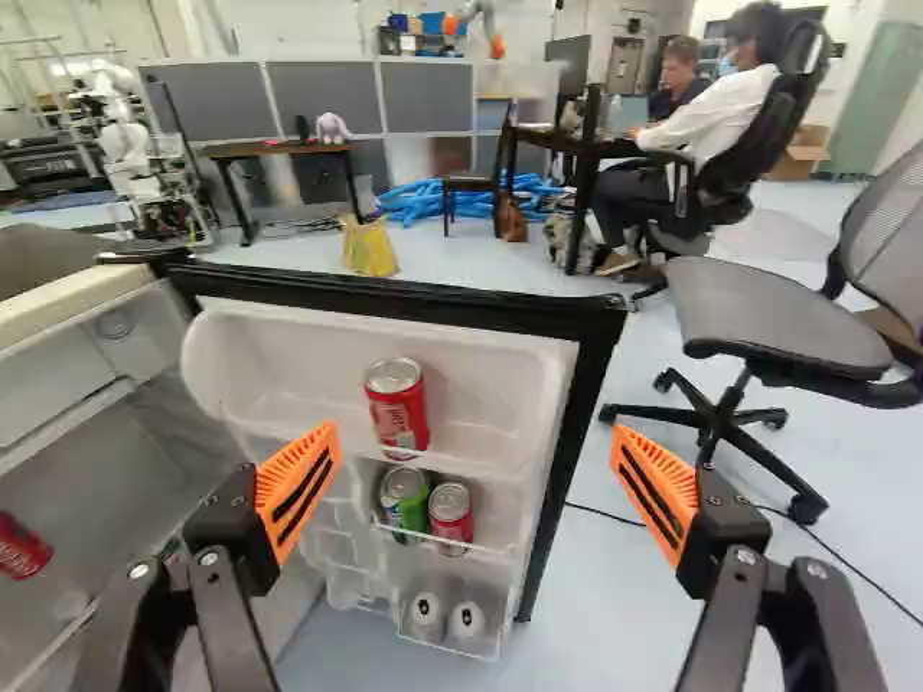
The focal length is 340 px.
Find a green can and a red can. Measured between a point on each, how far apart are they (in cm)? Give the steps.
Green can: at (405, 502), depth: about 44.0 cm
Red can: at (397, 405), depth: about 33.1 cm
Gap in the image plane: about 13.9 cm
Depth gap = 44.0 - 33.1 = 10.9 cm
Total distance = sqrt(gap in the image plane^2 + depth gap^2) = sqrt(13.9^2 + 10.9^2) = 17.7 cm
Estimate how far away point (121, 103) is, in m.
1.813
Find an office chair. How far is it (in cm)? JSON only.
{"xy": [779, 325], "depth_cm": 75.5}
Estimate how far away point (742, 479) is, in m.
1.073
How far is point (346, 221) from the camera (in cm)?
224.3
